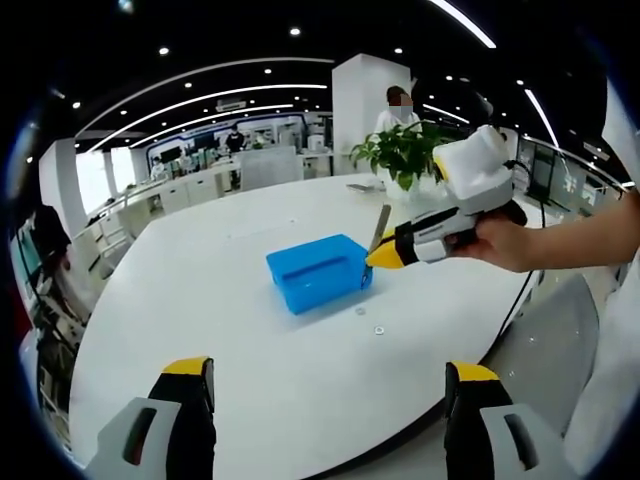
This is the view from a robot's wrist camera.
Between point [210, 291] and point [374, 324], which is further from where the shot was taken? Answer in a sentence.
Checking point [374, 324] against point [210, 291], the farther from the camera turns out to be point [210, 291].
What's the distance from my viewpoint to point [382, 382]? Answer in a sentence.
Relative to the camera, point [382, 382] sits at a depth of 22.6 centimetres.
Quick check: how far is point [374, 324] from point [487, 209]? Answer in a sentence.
A straight line from point [374, 324] to point [487, 209] would be 22.7 centimetres long.
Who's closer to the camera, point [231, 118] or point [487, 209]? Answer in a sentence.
In the comparison between point [231, 118] and point [487, 209], the closer to the camera is point [487, 209].
